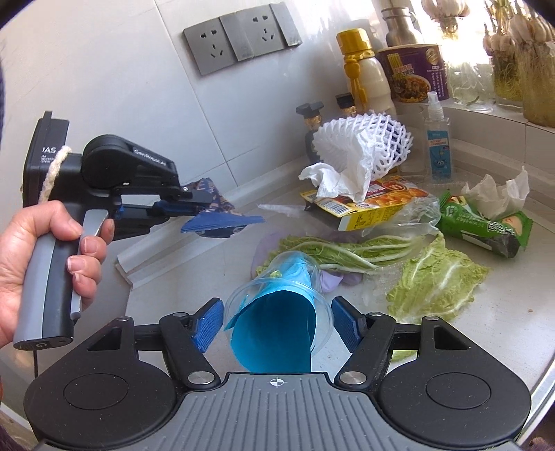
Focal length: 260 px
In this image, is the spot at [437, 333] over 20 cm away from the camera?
No.
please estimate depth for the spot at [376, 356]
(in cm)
The camera is 6.5 cm from the spot at [376, 356].
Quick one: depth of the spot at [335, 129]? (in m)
Estimated at 0.264 m.
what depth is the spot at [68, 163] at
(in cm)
Maybe 12.7 cm.
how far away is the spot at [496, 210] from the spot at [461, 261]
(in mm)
Just about 99 mm.
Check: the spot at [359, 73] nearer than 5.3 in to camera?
No.
